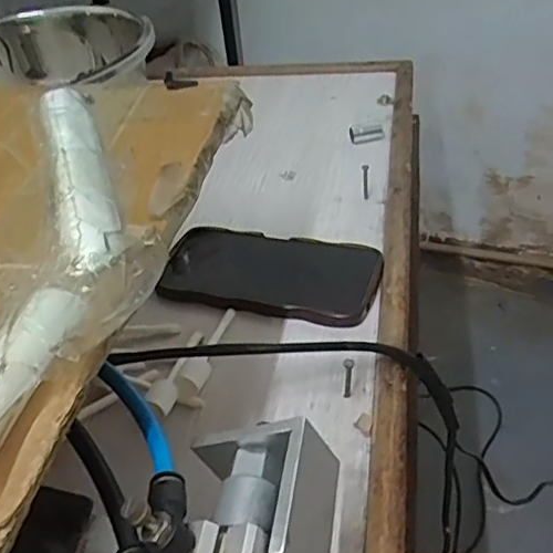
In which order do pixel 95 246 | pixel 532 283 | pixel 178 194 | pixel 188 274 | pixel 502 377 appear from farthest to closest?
pixel 532 283
pixel 502 377
pixel 188 274
pixel 178 194
pixel 95 246

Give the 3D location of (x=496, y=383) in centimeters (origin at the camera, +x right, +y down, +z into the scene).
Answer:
(44.9, 21.8, 130.3)

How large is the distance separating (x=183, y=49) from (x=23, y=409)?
53.10 inches

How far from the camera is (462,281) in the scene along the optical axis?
5.144 feet

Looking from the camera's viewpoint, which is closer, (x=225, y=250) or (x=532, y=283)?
(x=225, y=250)

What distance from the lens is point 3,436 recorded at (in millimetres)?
202

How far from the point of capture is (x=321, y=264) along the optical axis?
1.563 feet

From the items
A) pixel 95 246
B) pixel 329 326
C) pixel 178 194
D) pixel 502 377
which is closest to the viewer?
pixel 95 246

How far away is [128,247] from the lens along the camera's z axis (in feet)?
0.881

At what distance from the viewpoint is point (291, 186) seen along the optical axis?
60.0cm

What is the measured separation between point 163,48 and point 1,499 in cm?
145.7

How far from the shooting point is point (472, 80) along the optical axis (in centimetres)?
117.9

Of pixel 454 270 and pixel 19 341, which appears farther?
pixel 454 270

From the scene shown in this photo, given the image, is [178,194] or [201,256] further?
[201,256]

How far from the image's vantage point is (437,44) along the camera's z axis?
1129 millimetres

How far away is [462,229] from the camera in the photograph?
4.966ft

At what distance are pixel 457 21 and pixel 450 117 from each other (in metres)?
0.296

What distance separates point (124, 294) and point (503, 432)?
116.1cm

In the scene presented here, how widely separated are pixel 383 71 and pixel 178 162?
52.0 cm

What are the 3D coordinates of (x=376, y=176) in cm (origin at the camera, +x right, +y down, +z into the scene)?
(9.2, -9.2, 58.6)

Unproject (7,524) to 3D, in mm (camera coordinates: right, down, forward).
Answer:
(-81, 75, 190)

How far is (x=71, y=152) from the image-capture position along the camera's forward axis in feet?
1.042

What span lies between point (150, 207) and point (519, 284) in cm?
137.5
